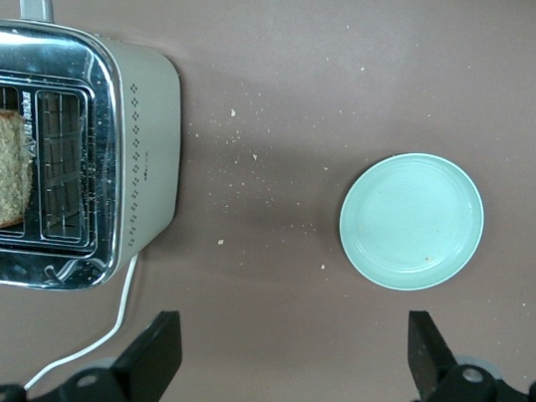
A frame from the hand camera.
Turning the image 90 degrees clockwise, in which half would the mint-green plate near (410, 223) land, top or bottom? Bottom.
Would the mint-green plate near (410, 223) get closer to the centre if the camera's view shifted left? No.
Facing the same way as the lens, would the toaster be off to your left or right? Left.
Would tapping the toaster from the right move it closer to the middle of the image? No.
